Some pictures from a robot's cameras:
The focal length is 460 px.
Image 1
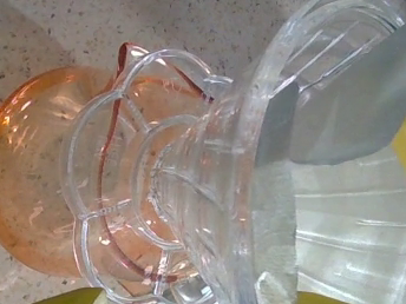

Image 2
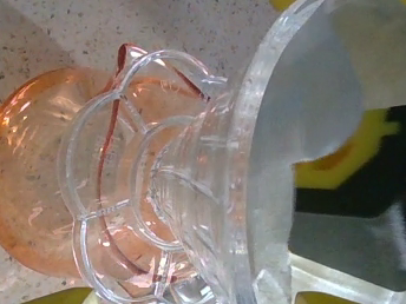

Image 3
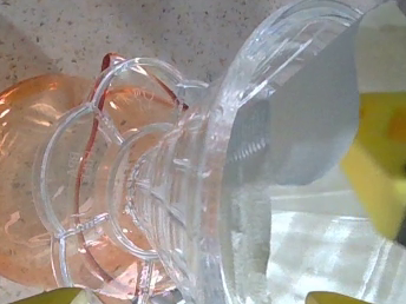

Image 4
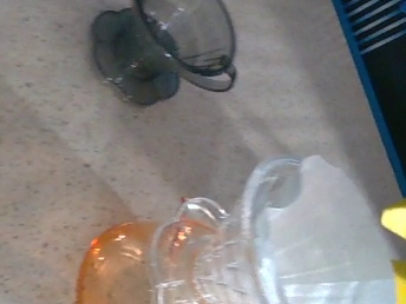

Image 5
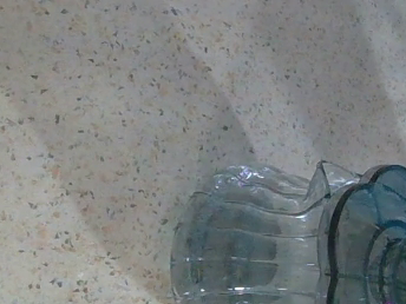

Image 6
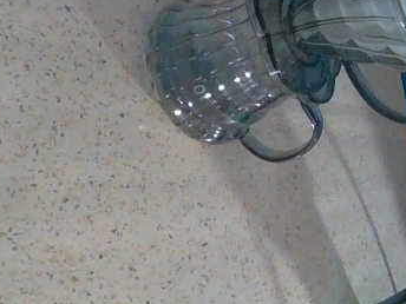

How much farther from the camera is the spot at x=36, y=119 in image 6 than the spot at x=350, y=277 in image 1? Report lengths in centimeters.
11.1 cm
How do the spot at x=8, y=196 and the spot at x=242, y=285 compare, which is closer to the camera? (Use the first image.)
the spot at x=242, y=285
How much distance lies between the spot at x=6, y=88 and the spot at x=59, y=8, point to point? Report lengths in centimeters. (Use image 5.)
4.9 cm
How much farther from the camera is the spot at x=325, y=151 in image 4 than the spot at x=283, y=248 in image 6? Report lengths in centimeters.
20.6 cm
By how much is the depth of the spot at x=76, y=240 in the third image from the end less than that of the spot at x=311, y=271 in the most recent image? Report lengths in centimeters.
9.9 cm
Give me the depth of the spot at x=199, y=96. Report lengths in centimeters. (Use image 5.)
26.9 cm
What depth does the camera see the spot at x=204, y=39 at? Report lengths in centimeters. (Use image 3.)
31.1 cm
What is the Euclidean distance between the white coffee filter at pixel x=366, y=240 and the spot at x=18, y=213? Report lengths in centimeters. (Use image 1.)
15.7 cm
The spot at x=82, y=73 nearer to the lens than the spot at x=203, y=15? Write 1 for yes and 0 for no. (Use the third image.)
1
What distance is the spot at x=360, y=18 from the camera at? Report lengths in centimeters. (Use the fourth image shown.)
81.3 cm
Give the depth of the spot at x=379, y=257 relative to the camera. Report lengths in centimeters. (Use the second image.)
11.0 cm
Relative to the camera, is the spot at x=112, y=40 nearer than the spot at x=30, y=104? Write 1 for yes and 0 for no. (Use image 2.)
0
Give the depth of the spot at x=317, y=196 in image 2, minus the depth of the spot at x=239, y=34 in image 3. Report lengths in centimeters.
-23.0 cm
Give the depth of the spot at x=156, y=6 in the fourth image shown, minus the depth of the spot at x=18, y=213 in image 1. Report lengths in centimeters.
17.4 cm
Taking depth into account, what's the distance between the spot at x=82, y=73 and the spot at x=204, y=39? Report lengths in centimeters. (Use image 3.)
9.8 cm
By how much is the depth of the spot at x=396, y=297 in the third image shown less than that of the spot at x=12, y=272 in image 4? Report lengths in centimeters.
14.4 cm
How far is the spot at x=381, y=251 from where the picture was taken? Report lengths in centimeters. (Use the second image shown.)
10.7 cm
